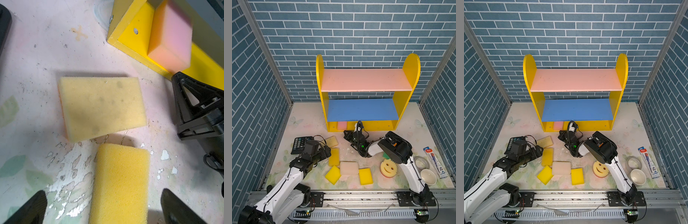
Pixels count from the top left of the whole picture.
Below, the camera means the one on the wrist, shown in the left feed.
### Relative move from jaws to the tan sponge at x=102, y=106? Measure in millimeters. No need to be exact.
2mm right / 33mm up / 87mm forward

### How far from the camera would you say the orange-yellow sponge at x=119, y=184 is? Measure in millimeters. No need to be exact.
about 150mm

### how far sideways is the orange-yellow sponge at x=119, y=184 from the tool tip
Measure in millimeters. No need to be exact.
22mm right

